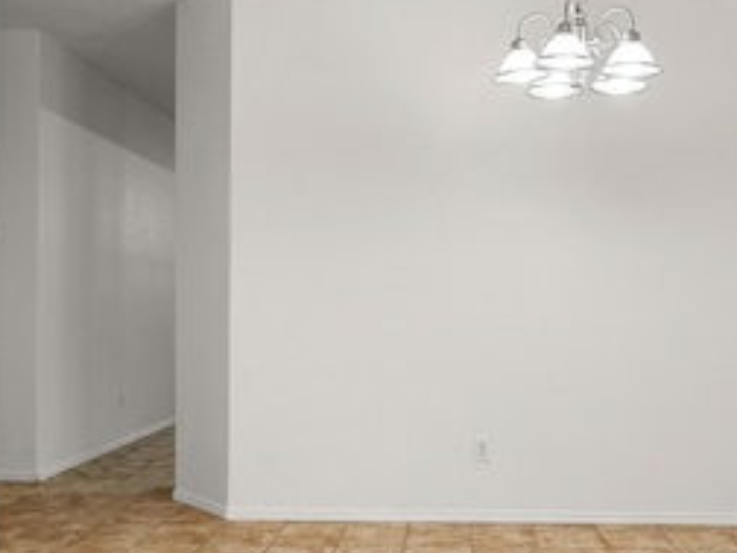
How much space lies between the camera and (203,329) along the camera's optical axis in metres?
5.12

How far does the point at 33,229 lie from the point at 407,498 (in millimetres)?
3122

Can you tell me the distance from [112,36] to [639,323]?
3.96m

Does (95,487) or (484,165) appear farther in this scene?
(95,487)

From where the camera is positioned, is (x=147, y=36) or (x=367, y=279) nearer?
(x=367, y=279)

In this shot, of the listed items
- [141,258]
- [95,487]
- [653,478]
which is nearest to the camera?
[653,478]

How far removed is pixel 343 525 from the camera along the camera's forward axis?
4727mm

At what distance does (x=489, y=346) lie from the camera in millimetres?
4755

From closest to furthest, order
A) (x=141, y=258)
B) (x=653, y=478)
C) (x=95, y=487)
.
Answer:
(x=653, y=478), (x=95, y=487), (x=141, y=258)

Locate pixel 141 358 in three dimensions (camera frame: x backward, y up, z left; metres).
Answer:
(-7.64, -0.70, 1.89)

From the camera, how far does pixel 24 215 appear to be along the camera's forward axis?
239 inches

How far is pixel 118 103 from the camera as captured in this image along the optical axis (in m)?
7.27

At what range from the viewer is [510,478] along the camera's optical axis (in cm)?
475

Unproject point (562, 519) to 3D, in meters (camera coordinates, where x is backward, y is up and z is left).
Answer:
(-4.70, -1.31, -1.06)

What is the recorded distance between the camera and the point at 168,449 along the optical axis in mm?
7070

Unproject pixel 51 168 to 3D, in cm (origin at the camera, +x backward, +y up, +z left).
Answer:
(-620, 73, 214)

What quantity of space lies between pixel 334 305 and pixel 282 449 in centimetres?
83

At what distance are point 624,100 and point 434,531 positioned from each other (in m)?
2.49

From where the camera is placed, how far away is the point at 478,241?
4759 mm

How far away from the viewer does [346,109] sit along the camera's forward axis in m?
4.84

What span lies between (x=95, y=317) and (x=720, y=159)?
4536 millimetres

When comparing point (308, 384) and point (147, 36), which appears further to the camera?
point (147, 36)

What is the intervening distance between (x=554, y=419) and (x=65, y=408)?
351cm
